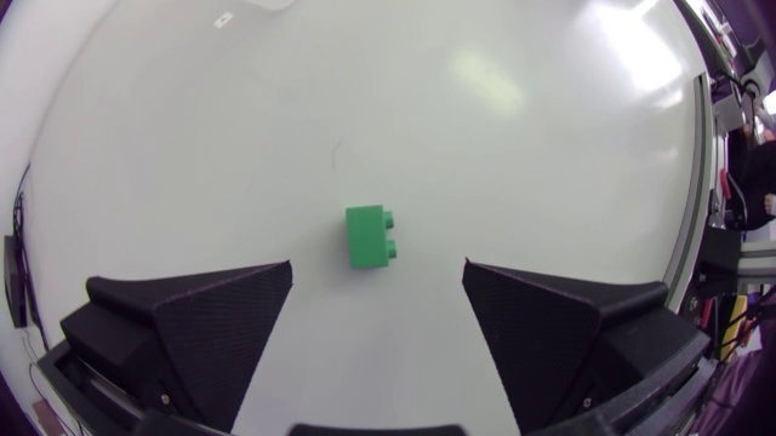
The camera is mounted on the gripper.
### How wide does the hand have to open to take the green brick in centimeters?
The green brick: about 2.0 centimeters.

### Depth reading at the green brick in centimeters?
I'd estimate 13.7 centimeters.

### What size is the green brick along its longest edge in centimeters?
close to 3.1 centimeters

